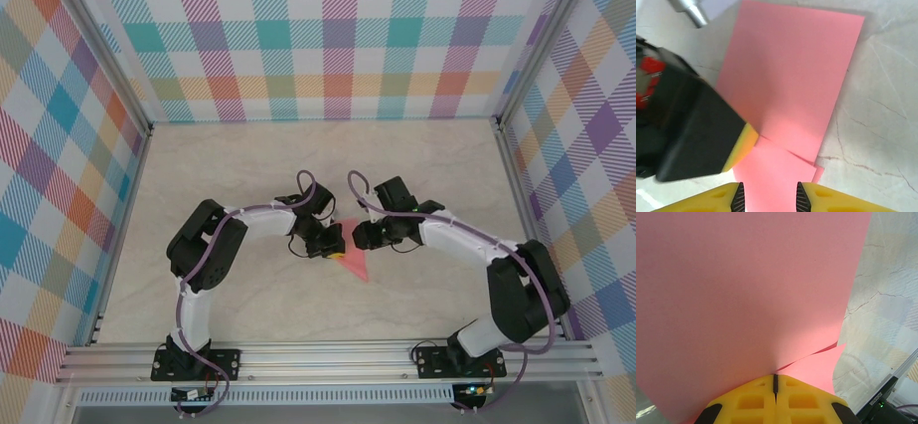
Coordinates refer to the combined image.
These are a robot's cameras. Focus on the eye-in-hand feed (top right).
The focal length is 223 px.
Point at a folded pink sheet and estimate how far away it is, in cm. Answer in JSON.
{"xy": [792, 81], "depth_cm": 16.1}
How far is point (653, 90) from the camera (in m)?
0.09
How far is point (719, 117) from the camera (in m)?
0.12
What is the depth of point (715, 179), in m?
0.19
